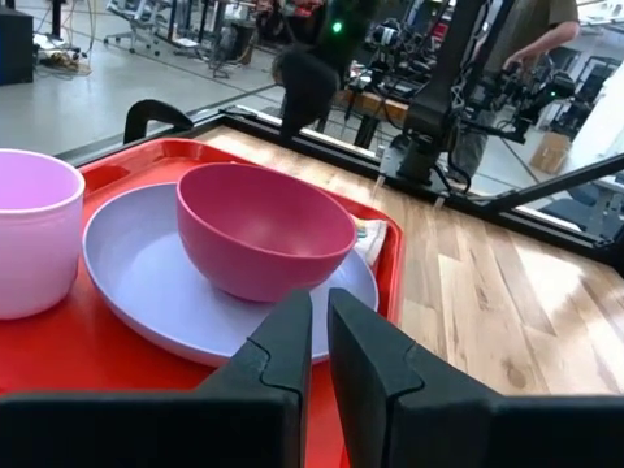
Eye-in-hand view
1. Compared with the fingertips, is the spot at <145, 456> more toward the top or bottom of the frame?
bottom
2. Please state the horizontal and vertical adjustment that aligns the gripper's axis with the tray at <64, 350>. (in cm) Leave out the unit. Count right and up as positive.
-15.6, -10.9
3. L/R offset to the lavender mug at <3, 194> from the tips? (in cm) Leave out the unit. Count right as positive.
-21.1
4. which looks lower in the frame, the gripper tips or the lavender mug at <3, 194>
the gripper tips
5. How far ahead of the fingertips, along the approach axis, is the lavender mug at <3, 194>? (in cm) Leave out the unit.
19.3
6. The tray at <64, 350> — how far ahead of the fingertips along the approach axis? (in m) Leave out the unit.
0.138
